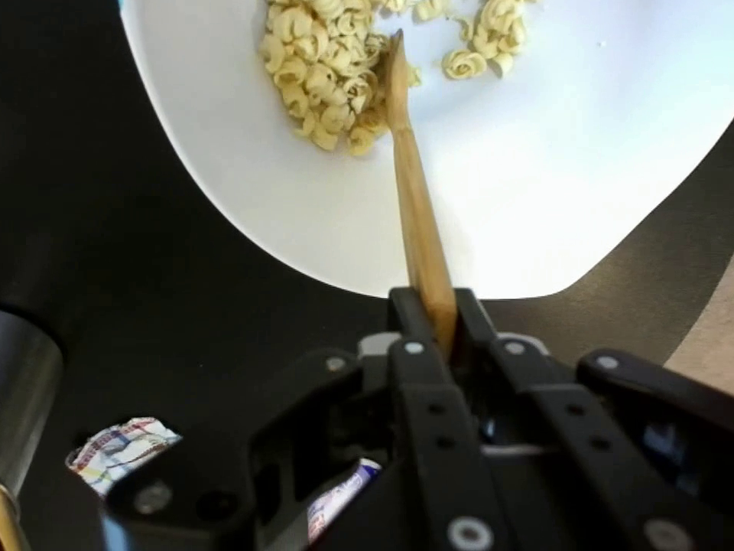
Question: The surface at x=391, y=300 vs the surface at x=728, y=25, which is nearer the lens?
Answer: The nearer one is the surface at x=391, y=300.

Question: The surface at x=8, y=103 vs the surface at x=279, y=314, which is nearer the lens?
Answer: The nearer one is the surface at x=8, y=103.

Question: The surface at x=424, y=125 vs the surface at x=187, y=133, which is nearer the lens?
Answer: The nearer one is the surface at x=187, y=133.

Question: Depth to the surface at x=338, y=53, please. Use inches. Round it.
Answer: Somewhere near 14 inches.

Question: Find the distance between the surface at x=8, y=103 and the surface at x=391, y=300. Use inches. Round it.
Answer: It comes to 14 inches.

